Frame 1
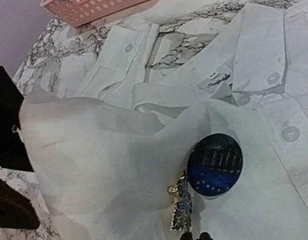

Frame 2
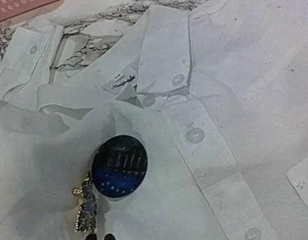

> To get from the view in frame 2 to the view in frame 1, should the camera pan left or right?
left
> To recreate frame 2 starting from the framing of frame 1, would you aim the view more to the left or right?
right
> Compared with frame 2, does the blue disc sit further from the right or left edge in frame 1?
left
